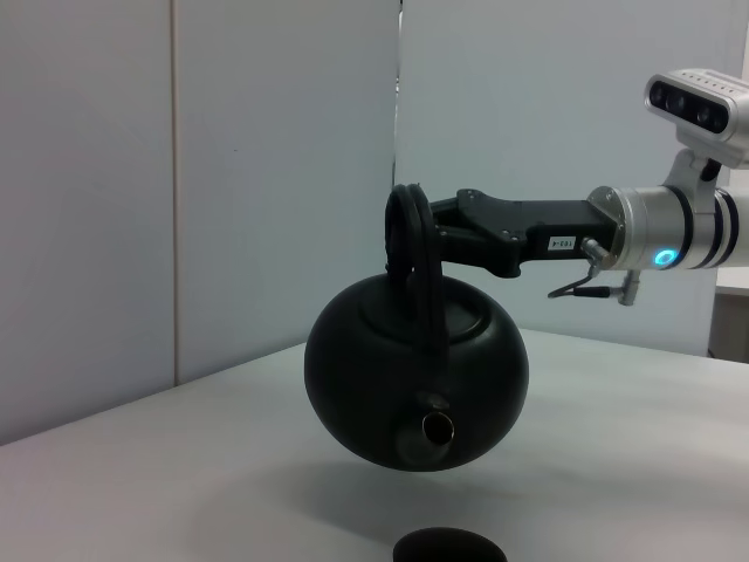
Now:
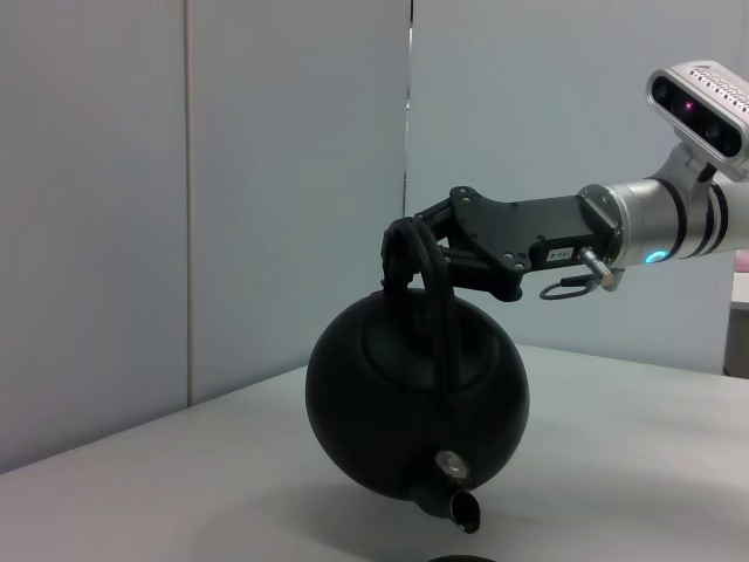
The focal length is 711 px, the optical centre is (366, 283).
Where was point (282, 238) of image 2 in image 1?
[272, 217]
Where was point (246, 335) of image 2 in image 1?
[235, 315]
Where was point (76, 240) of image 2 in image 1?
[63, 215]
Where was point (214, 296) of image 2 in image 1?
[203, 275]
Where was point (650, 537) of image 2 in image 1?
[643, 516]
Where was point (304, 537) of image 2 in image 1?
[298, 516]
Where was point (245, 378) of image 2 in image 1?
[234, 358]
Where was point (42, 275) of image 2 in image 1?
[28, 250]
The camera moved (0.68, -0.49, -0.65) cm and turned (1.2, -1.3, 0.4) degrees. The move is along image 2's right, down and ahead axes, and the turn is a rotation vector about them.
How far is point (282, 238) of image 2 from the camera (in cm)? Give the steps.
Same point in image 1: (272, 217)
Lens distortion: small
Corrected for the turn = (272, 217) rotated by (-1.2, 1.3, -0.4) degrees = (288, 233)
Disparity in x = 288 - 282 = 6 px, too small to triangulate
Estimated depth ≈ 74.2 cm
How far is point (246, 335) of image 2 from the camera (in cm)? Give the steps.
Same point in image 1: (235, 315)
Lens distortion: small
Corrected for the turn = (235, 315) rotated by (-1.2, 1.3, -0.4) degrees = (252, 331)
Disparity in x = 252 - 246 = 6 px, too small to triangulate
Estimated depth ≈ 70.7 cm
